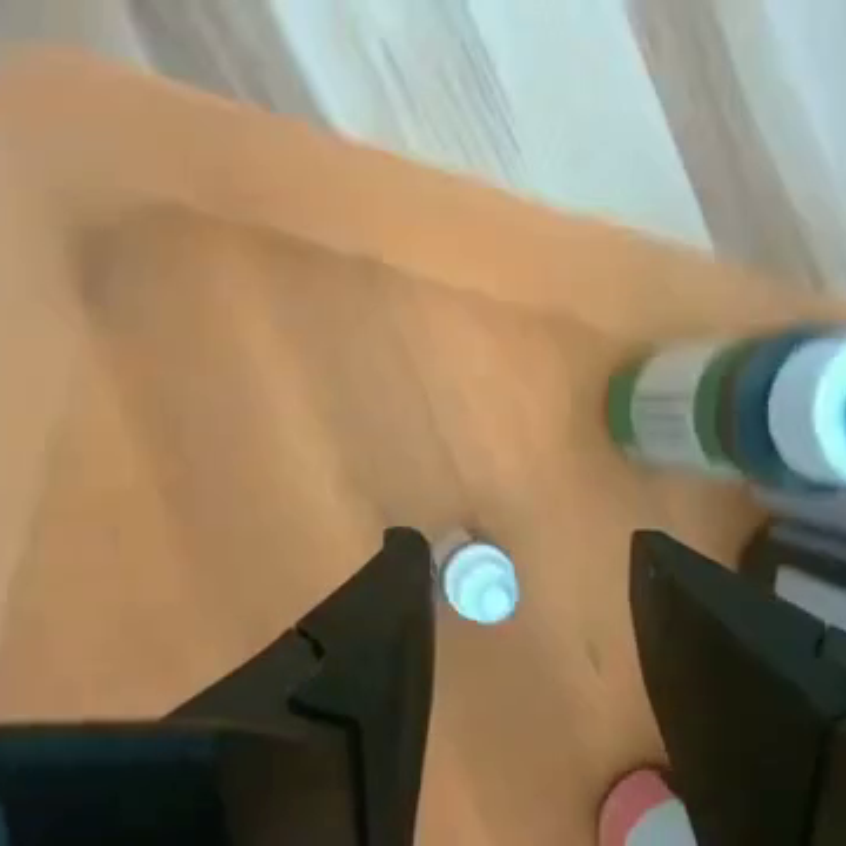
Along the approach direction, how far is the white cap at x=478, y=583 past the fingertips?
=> 5.9 cm
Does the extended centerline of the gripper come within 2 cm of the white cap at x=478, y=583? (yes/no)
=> No
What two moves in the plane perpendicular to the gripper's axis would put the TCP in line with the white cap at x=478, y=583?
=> 0.6 cm to the left, 4.2 cm down
